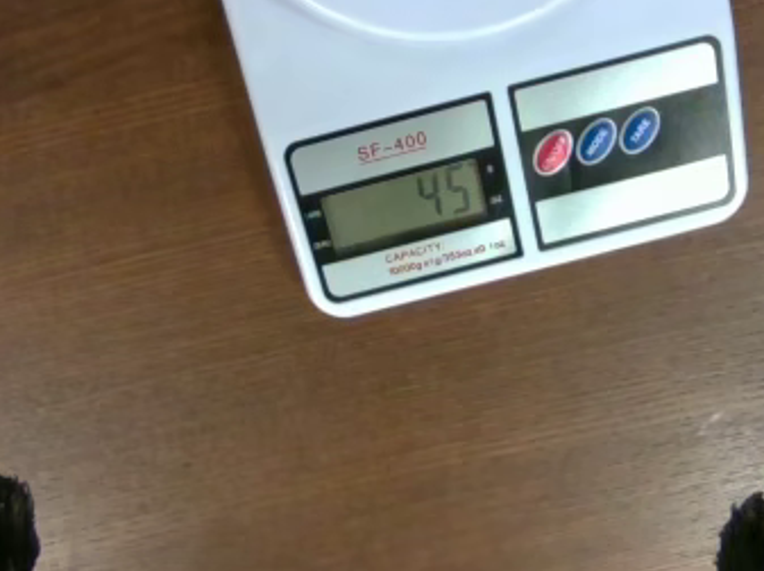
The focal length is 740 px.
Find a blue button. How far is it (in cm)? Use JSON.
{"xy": [644, 123], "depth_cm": 23.8}
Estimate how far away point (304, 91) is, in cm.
23.1
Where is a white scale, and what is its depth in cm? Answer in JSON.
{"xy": [497, 98], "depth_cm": 23.3}
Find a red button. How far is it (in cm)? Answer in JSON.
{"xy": [554, 150], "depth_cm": 23.9}
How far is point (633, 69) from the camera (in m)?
0.233
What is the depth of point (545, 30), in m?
0.228
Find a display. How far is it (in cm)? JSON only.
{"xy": [382, 211], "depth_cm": 24.3}
